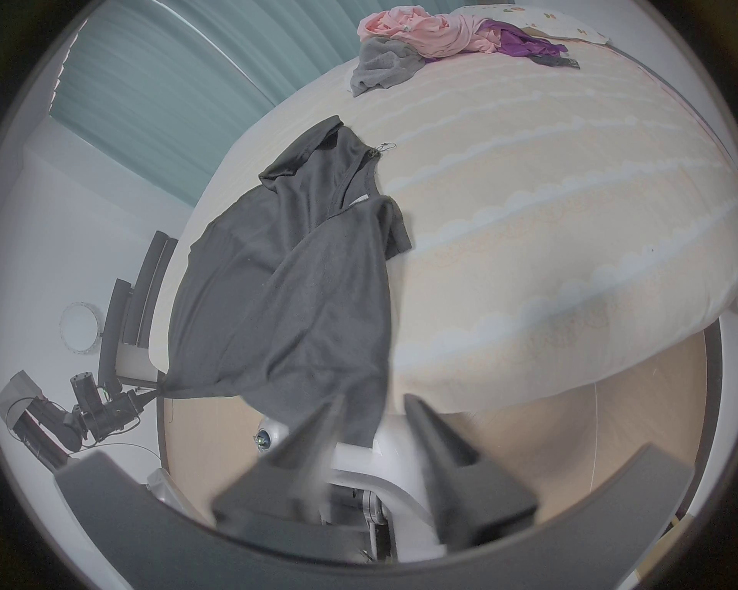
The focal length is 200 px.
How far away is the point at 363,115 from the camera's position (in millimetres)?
260

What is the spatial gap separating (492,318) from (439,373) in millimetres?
48

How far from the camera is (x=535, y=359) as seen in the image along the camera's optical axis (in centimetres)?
9.5

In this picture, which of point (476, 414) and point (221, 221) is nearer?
point (476, 414)

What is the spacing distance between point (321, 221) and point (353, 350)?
0.448 ft

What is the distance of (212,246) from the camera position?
356mm

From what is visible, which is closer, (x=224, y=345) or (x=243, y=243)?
(x=224, y=345)

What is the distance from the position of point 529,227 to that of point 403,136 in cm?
18.4

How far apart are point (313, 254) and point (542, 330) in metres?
0.178

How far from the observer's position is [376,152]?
20.2 cm

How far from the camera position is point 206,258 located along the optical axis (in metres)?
0.353

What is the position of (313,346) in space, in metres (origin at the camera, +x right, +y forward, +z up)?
(-0.042, 0.147, -0.040)

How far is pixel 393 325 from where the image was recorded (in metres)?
0.138

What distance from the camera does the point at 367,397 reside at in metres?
0.130

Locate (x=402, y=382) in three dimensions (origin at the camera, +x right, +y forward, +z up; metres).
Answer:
(0.023, 0.127, -0.060)

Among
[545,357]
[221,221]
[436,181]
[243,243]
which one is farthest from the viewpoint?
[221,221]

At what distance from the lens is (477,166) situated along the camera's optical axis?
0.472 ft

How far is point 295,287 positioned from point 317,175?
0.526ft

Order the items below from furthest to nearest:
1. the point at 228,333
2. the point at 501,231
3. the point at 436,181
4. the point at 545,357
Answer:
1. the point at 228,333
2. the point at 436,181
3. the point at 501,231
4. the point at 545,357

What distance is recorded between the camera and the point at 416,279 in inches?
5.53

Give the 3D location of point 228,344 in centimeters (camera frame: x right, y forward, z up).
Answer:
(-17.6, 21.4, -6.3)

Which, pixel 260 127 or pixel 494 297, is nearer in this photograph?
pixel 494 297

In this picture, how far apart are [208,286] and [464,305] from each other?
39.5 centimetres
